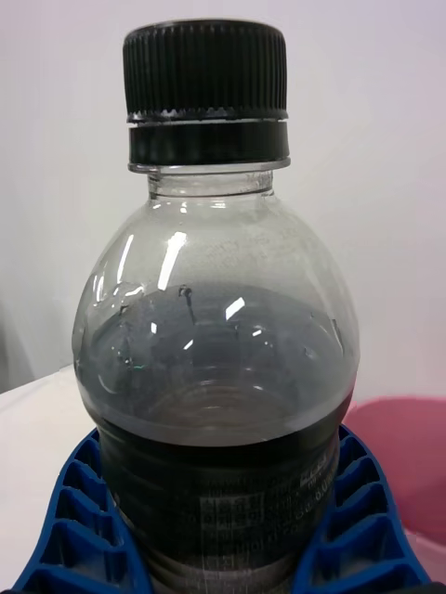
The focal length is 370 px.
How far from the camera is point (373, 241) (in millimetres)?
345

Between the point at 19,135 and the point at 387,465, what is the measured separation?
100.0 cm

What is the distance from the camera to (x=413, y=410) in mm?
336

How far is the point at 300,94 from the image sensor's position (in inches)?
14.08

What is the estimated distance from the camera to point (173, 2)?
1.437 ft

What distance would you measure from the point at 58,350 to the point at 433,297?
3.484 ft

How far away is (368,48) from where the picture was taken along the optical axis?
1.004ft

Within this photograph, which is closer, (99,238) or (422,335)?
(422,335)

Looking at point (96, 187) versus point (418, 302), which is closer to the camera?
point (418, 302)

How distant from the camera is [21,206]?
3.291 feet

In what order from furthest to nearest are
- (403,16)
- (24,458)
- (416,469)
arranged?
(24,458) > (416,469) > (403,16)

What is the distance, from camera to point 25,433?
71.2 centimetres

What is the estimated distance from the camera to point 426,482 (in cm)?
34.1

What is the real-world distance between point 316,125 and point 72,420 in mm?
697

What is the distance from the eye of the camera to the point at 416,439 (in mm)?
338

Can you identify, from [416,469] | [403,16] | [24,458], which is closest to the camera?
[403,16]

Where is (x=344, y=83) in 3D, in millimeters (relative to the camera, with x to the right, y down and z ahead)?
(113, -196, 327)

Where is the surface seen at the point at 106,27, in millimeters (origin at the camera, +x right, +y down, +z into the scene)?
(-167, -405, 535)

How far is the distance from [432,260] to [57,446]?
67.3 cm

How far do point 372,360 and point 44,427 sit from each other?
652mm

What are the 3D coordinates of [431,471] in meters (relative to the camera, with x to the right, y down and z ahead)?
(0.198, 0.161, 0.337)

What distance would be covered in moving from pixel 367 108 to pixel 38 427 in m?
0.775

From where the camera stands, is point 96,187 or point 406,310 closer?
point 406,310
